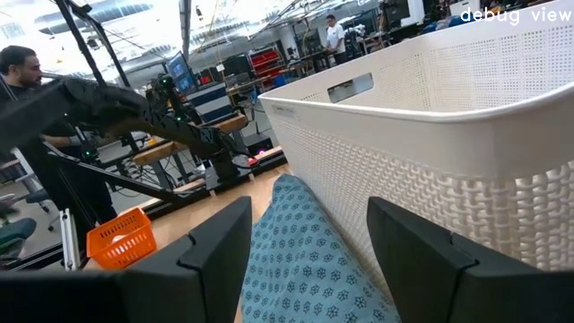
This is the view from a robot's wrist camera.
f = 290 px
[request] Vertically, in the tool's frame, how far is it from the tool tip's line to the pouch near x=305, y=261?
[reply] Around 0.128 meters down, I think.
